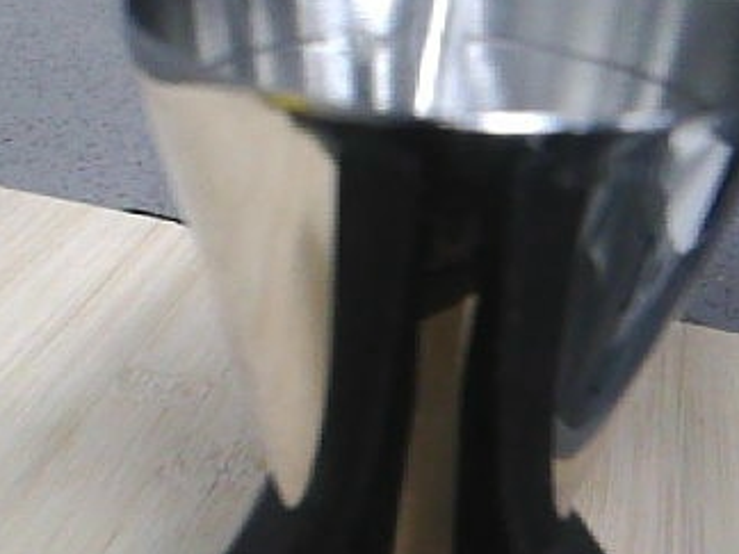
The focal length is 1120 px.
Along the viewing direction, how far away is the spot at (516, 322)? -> roughly 7 cm
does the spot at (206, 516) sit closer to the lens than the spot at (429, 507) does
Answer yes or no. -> no
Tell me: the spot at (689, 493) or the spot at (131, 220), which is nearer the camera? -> the spot at (689, 493)
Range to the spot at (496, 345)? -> roughly 7 cm
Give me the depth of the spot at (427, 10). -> roughly 11 cm
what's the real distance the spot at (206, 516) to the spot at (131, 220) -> roughly 12 cm
